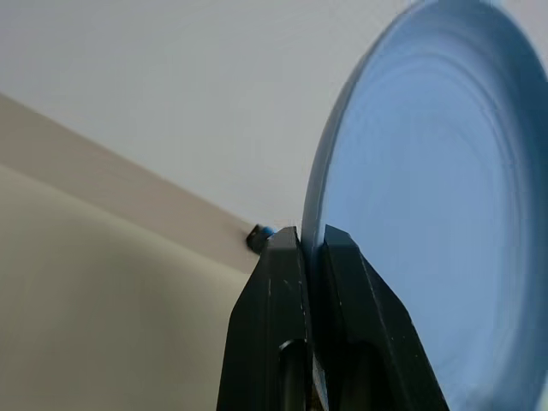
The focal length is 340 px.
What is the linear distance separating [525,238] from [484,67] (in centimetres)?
10.6

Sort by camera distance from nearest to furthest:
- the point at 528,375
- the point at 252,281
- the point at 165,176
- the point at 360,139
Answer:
the point at 252,281
the point at 360,139
the point at 528,375
the point at 165,176

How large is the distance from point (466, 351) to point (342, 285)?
0.482 feet

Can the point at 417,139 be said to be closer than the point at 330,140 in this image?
No

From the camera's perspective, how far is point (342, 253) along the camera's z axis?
77 millimetres

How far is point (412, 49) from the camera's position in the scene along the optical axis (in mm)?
131

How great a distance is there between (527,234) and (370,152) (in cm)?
14.2

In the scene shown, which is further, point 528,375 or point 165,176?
point 165,176

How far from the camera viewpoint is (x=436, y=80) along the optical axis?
0.476ft

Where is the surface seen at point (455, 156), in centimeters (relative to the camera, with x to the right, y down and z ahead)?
(8.7, -2.5, 16.1)

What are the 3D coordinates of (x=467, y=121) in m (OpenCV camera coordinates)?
(0.094, -0.042, 0.163)

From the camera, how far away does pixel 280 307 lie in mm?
64

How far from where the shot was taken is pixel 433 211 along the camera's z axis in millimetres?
152

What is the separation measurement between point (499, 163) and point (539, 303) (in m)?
0.083

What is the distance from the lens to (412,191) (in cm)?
14.1

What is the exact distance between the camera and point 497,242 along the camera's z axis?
0.622 ft

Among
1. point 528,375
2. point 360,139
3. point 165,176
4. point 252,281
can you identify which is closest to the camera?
point 252,281

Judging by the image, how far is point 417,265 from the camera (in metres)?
0.146

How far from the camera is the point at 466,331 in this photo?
17.4 cm

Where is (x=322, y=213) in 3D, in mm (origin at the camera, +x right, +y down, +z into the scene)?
(11, 1, 81)

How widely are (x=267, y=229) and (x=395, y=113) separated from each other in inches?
19.64

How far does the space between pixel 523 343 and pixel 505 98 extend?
133 millimetres
